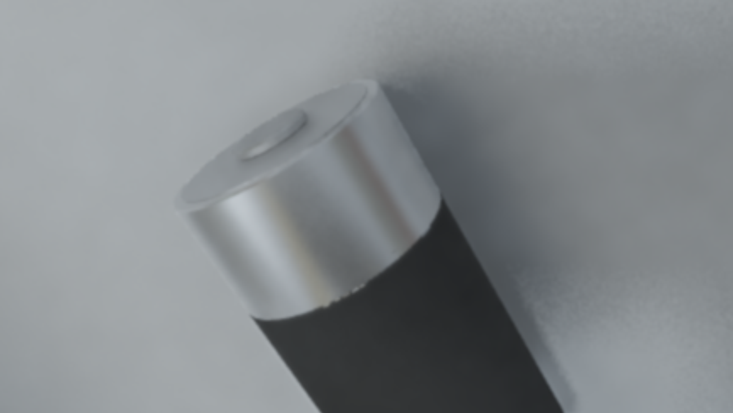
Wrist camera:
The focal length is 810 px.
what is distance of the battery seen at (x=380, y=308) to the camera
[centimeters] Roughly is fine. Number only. 8
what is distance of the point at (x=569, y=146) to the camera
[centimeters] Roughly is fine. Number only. 10
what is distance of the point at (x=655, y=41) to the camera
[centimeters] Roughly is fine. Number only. 9
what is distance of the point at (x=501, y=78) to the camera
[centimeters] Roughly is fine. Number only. 10
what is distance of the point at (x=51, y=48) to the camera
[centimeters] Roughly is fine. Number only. 10
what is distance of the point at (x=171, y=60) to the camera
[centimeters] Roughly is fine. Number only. 10
